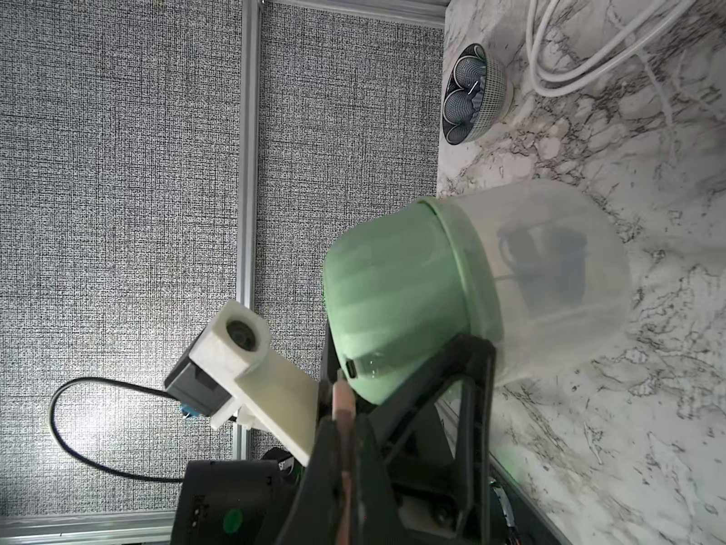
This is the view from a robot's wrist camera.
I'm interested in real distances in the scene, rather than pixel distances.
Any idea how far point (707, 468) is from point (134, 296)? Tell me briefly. That's roughly 0.803 meters.
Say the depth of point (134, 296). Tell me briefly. I'd estimate 0.602 meters.
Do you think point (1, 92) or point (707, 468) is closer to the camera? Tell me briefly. Point (707, 468) is closer to the camera.
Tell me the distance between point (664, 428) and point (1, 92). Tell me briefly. ~1.057 meters
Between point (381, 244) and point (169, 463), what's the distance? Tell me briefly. roughly 0.785 meters
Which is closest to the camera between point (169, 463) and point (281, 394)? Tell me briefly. Point (281, 394) is in front.
